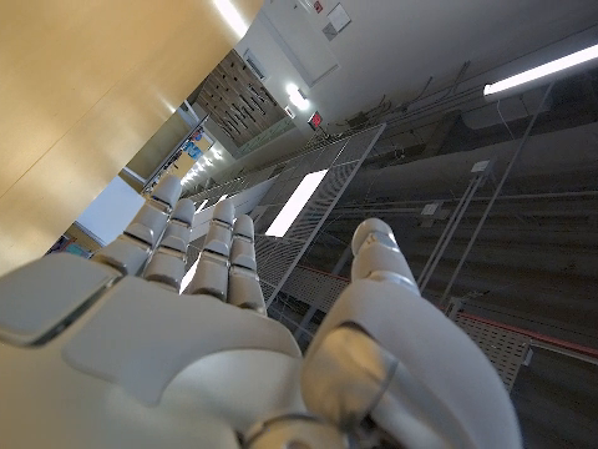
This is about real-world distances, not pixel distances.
distance the point at column 569, row 87 to the point at column 517, row 245 - 1.66 meters
camera proximity the point at column 312, row 28 vs the point at column 517, row 245 - The point at column 517, row 245
the point at column 442, row 57 depth estimate - 3.76 meters
distance from the point at column 490, row 258 to the point at column 424, row 85 - 2.28 meters
